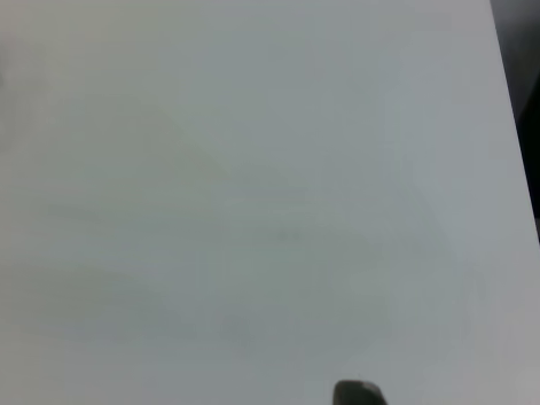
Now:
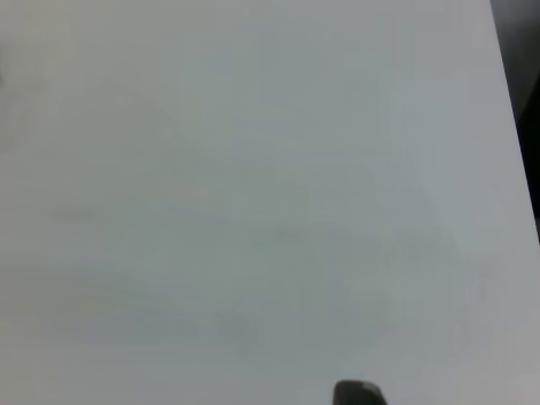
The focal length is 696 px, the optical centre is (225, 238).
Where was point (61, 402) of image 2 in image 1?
[60, 401]
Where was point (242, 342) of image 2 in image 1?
[241, 342]
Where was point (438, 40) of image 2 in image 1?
[438, 40]
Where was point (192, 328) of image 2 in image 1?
[191, 328]
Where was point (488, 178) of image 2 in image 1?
[488, 178]
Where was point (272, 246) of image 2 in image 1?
[271, 245]
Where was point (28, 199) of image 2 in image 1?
[27, 198]
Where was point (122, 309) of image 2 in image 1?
[121, 308]
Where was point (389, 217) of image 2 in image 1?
[388, 217]
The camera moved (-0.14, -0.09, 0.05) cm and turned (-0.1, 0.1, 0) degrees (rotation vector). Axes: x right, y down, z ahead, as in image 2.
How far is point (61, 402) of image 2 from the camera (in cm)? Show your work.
Same point in image 1: (60, 401)
Lens distortion: small
Without the rotation = (60, 401) rotated by (0.1, -0.1, 0) degrees = (59, 400)
Disparity in x = 59 - 61 = -2 px, too small to triangulate
Estimated depth ~ 45.5 cm
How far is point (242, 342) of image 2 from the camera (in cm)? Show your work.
Same point in image 1: (241, 342)
Lens distortion: small
Without the rotation = (241, 342) rotated by (0.1, -0.1, 0) degrees = (240, 341)
Disparity in x = 240 - 242 = -2 px, too small to triangulate
Estimated depth ~ 48.7 cm
